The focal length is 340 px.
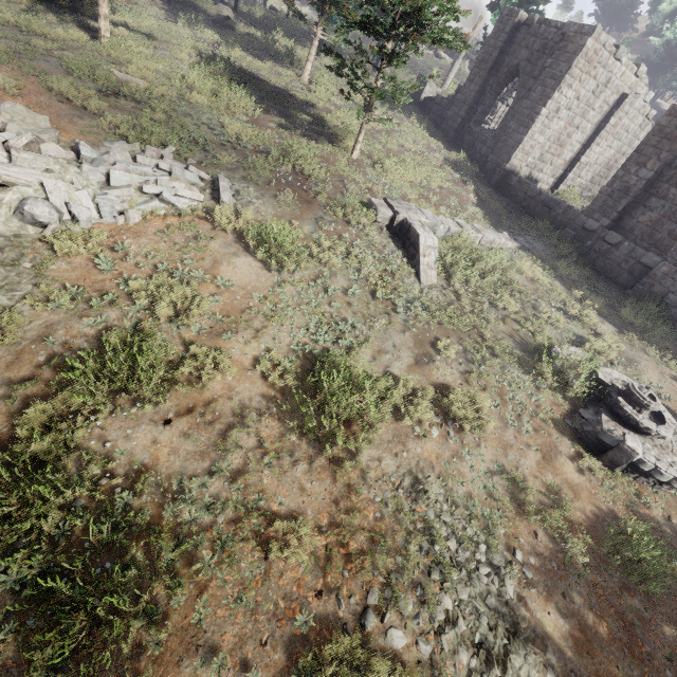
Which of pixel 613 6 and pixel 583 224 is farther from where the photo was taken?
pixel 613 6

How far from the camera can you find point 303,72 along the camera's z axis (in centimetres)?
1964

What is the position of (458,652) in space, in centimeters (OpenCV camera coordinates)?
(157, 410, 442)

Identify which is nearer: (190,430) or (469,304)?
(190,430)

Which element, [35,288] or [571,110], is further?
[571,110]

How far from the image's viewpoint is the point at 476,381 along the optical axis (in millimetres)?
7949

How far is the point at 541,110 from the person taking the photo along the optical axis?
1614 centimetres

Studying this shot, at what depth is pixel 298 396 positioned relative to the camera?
6.35 metres

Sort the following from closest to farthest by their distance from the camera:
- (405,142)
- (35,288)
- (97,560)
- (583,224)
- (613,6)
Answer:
(97,560) < (35,288) < (583,224) < (405,142) < (613,6)

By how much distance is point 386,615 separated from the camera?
4.43 m

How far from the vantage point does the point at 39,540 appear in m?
3.90

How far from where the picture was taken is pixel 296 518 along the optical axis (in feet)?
16.2

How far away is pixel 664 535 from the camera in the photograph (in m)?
6.40

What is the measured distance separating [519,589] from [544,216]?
16641 mm

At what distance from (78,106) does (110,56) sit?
16.7ft

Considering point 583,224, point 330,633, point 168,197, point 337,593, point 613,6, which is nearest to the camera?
point 330,633

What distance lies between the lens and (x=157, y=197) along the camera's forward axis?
8.05 metres

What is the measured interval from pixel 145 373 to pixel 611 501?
881 cm

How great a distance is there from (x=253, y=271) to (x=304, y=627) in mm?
6382

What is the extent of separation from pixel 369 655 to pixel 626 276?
16236mm

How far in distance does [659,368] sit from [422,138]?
15060mm

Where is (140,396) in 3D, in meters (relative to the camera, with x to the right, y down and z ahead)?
(-3.06, 0.89, 5.22)

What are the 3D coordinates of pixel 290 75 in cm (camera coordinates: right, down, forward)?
(-277, -1513, 1948)
